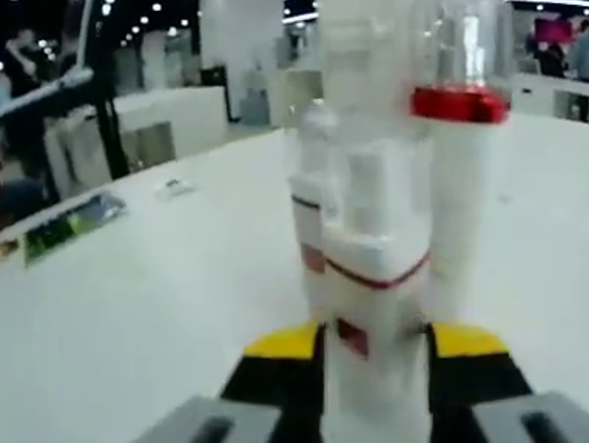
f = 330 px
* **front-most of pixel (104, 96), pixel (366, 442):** pixel (366, 442)
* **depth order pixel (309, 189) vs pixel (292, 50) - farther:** pixel (292, 50)
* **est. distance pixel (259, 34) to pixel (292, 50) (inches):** 40.9
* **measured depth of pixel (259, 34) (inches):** 162.1
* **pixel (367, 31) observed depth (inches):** 4.3
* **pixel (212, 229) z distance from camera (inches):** 12.0
